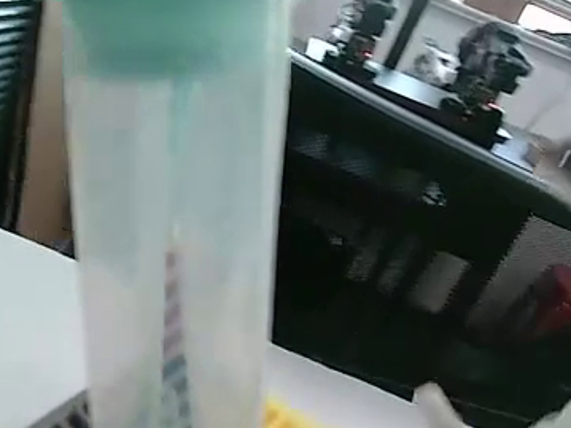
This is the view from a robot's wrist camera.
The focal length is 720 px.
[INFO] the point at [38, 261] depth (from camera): 545 millimeters.
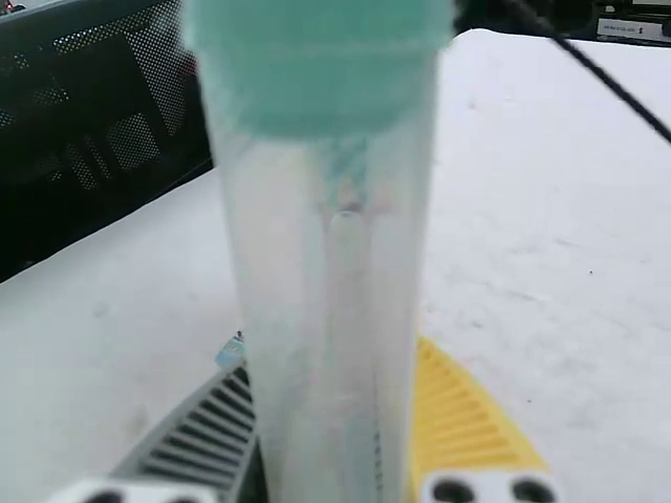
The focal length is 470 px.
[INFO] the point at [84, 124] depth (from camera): 542 millimeters.
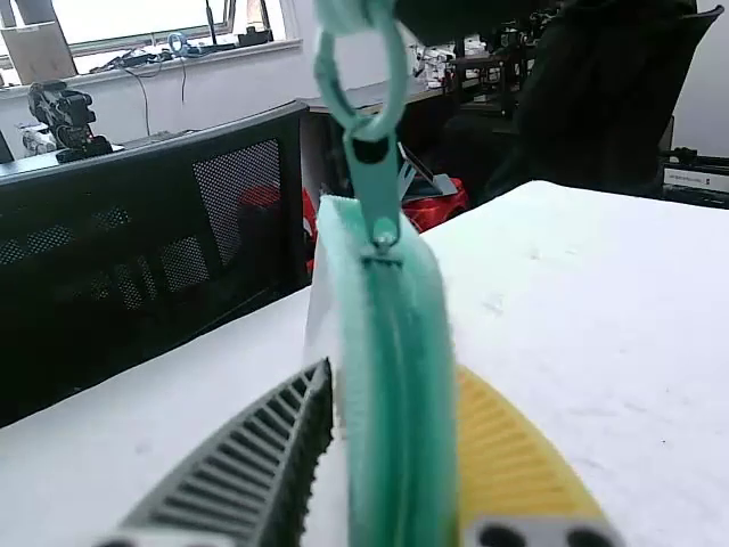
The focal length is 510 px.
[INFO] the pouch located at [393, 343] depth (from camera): 98 millimeters.
